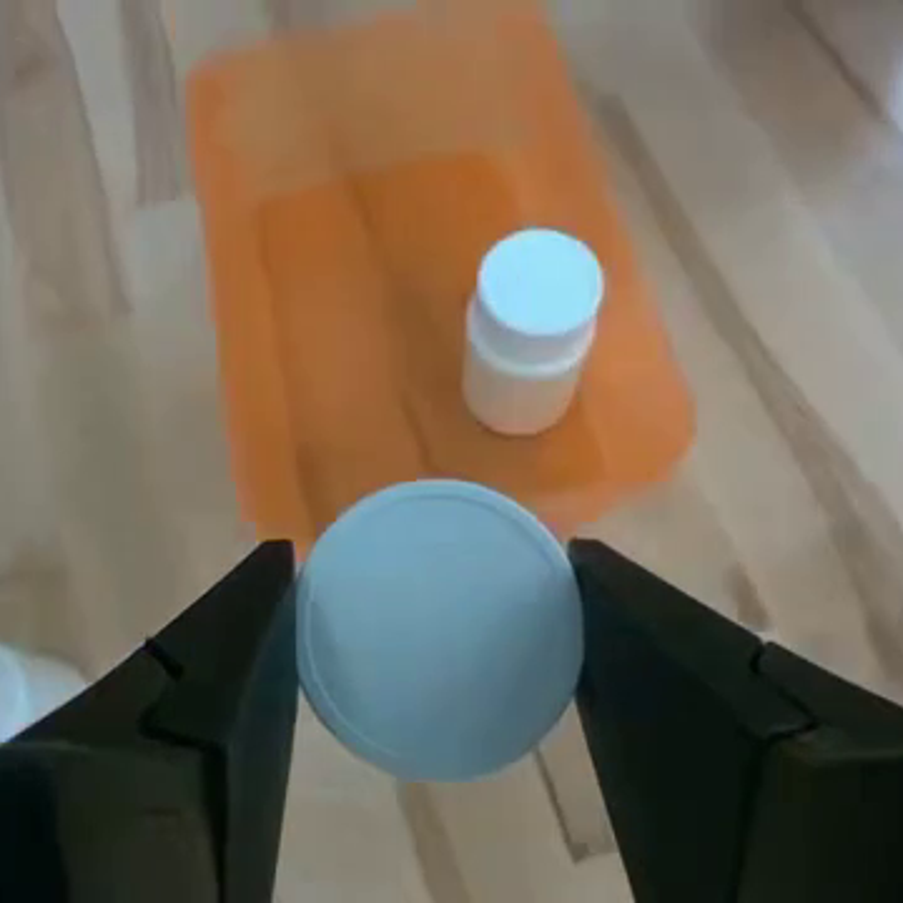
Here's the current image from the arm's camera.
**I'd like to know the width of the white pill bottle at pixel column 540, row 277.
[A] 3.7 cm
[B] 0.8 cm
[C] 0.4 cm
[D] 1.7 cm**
[A]

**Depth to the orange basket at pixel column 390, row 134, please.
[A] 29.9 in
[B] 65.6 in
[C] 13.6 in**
[C]

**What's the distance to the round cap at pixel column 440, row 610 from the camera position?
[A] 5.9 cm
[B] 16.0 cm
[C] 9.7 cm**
[C]

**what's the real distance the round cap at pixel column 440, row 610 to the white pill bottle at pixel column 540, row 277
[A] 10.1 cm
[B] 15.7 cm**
[B]

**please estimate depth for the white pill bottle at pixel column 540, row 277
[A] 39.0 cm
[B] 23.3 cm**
[B]

